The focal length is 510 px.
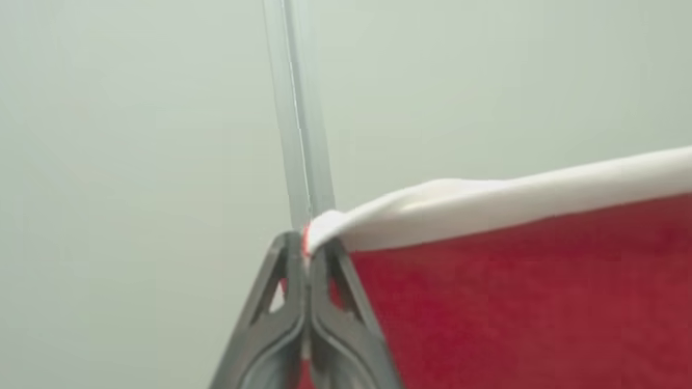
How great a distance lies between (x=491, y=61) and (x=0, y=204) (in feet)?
2.351

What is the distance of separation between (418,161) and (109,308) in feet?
1.544

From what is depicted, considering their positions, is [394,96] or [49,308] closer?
[49,308]

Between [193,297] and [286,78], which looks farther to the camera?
[286,78]

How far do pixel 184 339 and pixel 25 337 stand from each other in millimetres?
178

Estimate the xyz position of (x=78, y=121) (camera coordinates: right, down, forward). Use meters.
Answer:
(-0.314, -0.087, 0.565)

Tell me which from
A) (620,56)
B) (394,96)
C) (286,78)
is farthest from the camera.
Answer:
(620,56)

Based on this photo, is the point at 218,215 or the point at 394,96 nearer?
the point at 218,215

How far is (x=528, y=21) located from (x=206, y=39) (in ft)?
1.721

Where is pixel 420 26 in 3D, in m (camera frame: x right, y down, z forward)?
(0.109, -0.251, 0.776)

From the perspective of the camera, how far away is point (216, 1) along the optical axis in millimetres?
643

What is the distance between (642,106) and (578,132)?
0.159m

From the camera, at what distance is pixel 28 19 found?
21.55 inches

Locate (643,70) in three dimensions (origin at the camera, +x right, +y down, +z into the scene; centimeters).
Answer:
(52.6, -22.1, 95.5)

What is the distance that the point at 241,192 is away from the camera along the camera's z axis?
64.4cm

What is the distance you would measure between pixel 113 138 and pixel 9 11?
7.14 inches

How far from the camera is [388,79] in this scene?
751 millimetres

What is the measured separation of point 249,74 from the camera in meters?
0.657

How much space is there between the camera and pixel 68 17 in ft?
1.861

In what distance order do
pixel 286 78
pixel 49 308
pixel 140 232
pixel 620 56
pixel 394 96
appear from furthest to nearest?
pixel 620 56 > pixel 394 96 > pixel 286 78 > pixel 140 232 > pixel 49 308

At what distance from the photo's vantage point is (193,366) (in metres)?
0.593

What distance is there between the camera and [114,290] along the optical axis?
559 millimetres

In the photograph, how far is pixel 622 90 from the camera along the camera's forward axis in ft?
3.063
